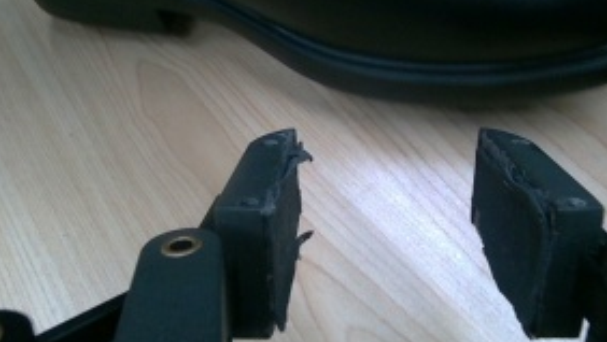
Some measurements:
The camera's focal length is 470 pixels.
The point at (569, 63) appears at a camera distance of 14.3 cm.
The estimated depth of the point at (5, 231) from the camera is 20.1 cm.
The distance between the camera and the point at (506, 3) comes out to 13.3 cm.
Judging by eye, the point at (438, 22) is 14.3 cm from the camera.
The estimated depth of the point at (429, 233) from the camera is 16.2 cm.
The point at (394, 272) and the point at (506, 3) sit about 9.4 cm from each other.
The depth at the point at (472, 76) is 15.2 cm.
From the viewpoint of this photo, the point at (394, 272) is 15.9 cm away.
